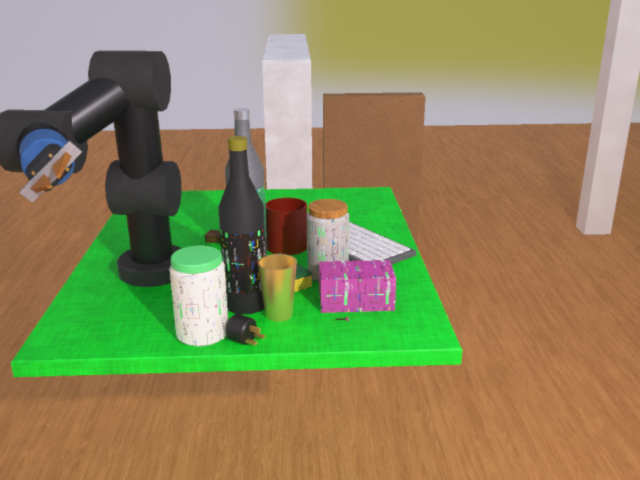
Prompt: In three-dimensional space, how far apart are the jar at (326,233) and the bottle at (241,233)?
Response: 18.4 cm

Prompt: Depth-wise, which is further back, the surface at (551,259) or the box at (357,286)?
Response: the surface at (551,259)

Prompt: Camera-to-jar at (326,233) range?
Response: 122.1 cm

